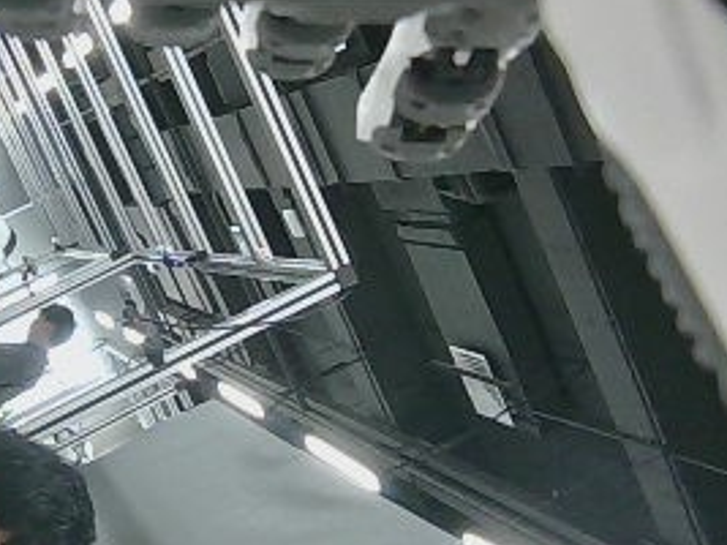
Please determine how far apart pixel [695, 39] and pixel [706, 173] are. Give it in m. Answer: It comes to 0.008 m.
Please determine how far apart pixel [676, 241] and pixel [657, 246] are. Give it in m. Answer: It comes to 0.002 m.
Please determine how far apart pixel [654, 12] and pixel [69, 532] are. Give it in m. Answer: It comes to 1.326 m.
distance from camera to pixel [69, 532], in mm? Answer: About 1326 mm from the camera.
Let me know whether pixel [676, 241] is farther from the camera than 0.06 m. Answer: Yes.
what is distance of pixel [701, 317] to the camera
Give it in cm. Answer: Roughly 8.2 cm from the viewpoint.
